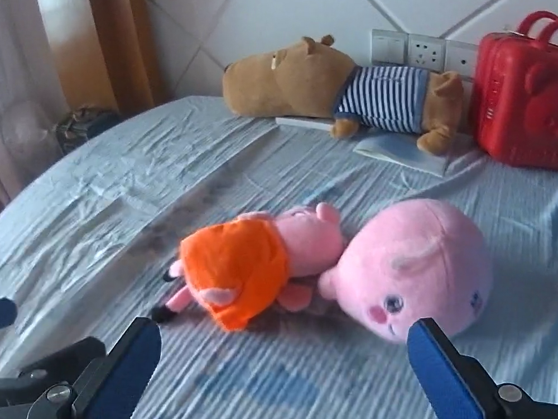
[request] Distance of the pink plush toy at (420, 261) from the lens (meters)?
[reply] 0.273
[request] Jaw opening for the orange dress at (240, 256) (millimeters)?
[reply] 95
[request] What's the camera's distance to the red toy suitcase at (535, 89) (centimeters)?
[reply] 41.9
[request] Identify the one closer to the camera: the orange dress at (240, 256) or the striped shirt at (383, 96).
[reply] orange dress
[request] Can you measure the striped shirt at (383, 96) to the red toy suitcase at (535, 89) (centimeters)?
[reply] 27.5
